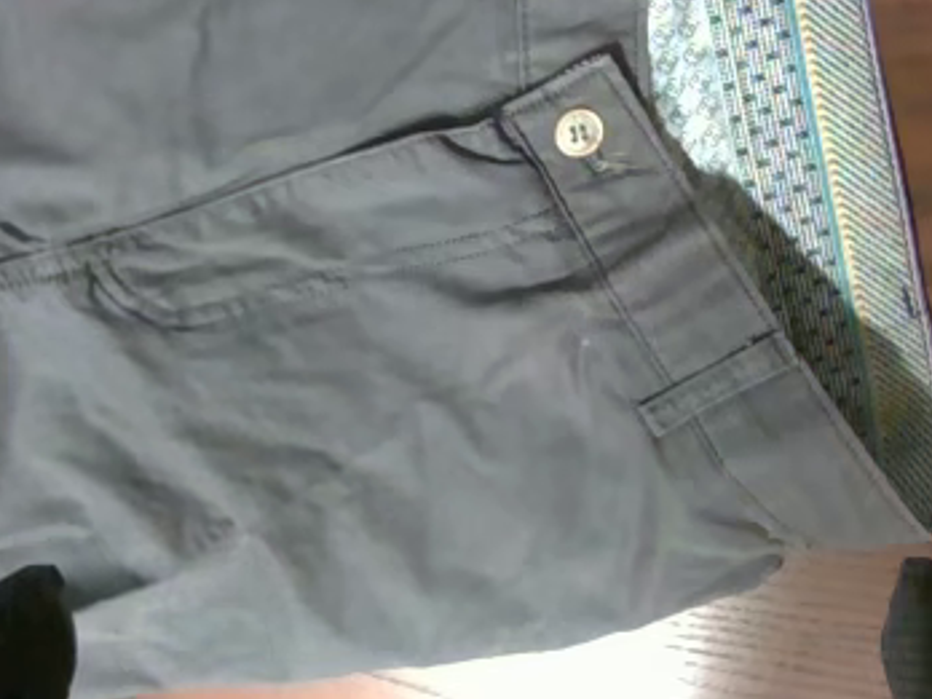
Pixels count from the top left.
the grey cloth near column 338, row 368 lateral side relative to the gripper - left
forward gap from the fingertips along the approach axis to the grey cloth near column 338, row 368 - 217 mm
